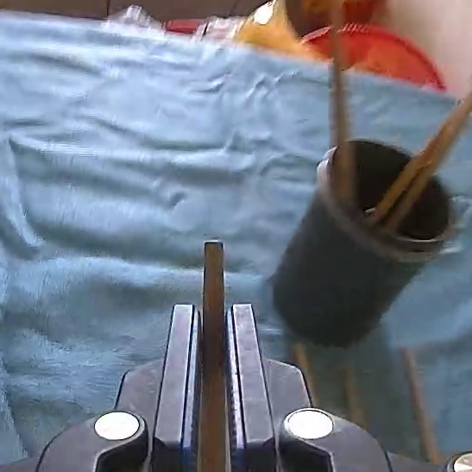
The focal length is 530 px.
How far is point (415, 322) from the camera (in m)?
0.340
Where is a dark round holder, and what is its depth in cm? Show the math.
Pixel: (344, 268)
Edges: (300, 222), (419, 271)
Size in pixels = sqrt((419 - 300)**2 + (271 - 222)**2) = 129 px
Actual size ~ 7.1 cm
Depth = focal length * actual size / size in pixels = 530 * 7.1 / 129 = 29.2 cm
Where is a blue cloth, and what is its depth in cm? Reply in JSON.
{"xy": [9, 248], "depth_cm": 30.9}
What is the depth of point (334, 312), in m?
0.292
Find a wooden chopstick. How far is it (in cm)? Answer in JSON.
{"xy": [397, 202], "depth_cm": 30.1}
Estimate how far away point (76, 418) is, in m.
0.239
